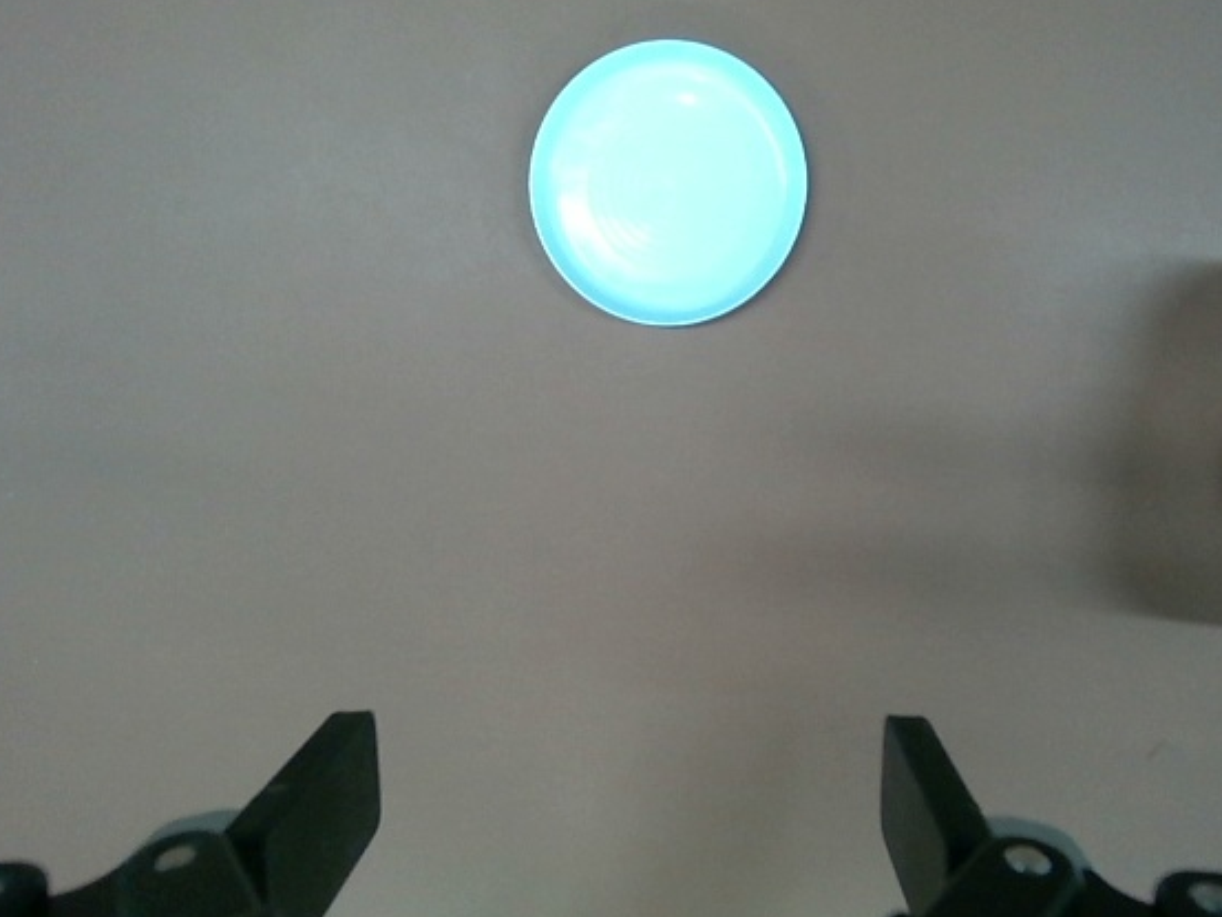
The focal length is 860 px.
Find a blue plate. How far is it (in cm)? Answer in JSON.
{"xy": [670, 184], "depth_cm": 58.6}
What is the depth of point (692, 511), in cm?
62.4
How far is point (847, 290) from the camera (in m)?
0.597
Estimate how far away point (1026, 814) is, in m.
0.652
